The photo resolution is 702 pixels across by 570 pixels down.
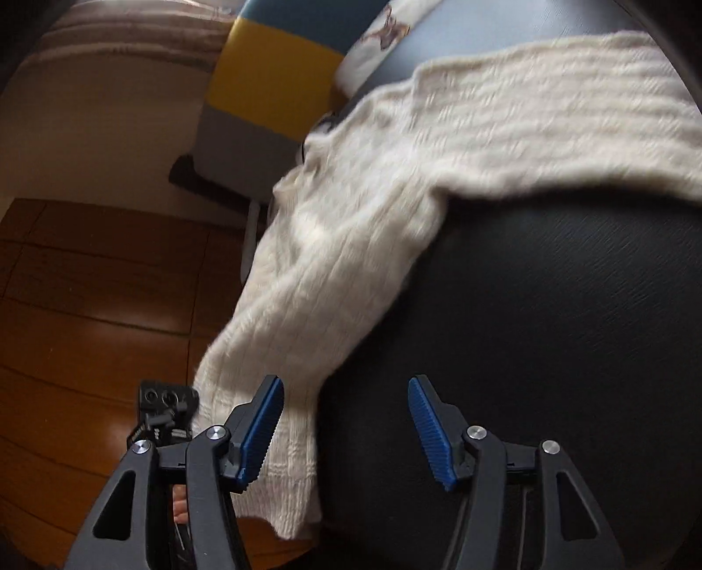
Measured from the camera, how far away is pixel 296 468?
0.19 m

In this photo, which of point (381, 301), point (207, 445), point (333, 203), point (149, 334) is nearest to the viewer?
point (207, 445)

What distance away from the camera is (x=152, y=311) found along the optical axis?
1129mm

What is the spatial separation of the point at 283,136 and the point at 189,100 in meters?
0.56

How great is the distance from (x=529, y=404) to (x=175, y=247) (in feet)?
5.51

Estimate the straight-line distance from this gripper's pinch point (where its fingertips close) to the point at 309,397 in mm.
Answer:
95

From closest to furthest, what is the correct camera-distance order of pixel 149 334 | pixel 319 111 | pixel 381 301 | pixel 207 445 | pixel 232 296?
pixel 207 445, pixel 381 301, pixel 319 111, pixel 149 334, pixel 232 296

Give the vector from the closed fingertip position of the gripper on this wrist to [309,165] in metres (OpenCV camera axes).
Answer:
(-0.046, -0.214, 0.181)

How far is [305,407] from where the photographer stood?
209 mm

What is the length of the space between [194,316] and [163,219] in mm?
686

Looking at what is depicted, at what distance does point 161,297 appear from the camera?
3.882 ft

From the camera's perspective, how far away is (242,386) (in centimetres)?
19.9

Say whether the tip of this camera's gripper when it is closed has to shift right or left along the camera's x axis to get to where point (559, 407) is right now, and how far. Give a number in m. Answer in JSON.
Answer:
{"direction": "right", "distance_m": 0.083}

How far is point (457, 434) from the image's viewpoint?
0.07 meters

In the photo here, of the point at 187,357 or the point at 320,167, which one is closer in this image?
the point at 320,167

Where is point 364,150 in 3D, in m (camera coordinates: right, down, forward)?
(0.018, -0.139, 0.215)

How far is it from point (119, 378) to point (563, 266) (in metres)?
1.47

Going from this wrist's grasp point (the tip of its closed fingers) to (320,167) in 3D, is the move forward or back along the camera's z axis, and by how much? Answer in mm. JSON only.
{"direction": "forward", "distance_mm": 165}

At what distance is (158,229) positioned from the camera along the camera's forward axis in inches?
51.23

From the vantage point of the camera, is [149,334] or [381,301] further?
[149,334]

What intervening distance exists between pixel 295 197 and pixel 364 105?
164 mm

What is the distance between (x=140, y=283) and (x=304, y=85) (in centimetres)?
123.1

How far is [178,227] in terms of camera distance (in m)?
1.39

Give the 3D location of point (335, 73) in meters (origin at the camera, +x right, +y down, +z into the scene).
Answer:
(-0.027, -0.667, 0.564)

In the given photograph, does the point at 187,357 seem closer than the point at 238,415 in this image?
No

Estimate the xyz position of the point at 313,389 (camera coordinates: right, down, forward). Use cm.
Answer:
(-2.6, 6.8, 20.9)

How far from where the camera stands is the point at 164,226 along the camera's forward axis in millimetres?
1331
